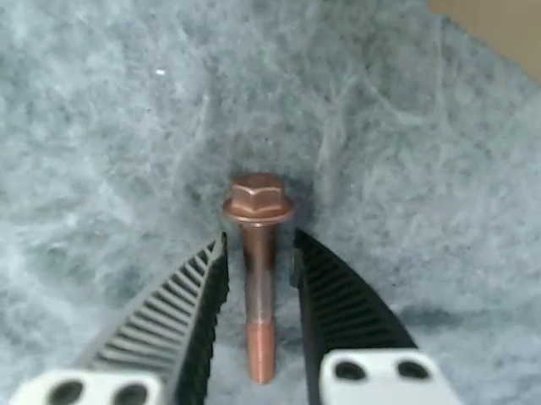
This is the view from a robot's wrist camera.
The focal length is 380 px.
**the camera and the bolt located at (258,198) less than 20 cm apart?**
Yes

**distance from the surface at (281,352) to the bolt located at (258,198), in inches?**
2.9 in

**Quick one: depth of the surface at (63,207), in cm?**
12.0 cm

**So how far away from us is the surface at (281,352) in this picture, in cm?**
15.0 cm

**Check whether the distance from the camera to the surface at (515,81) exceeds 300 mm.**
No

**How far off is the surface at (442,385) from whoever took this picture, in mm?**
71 mm

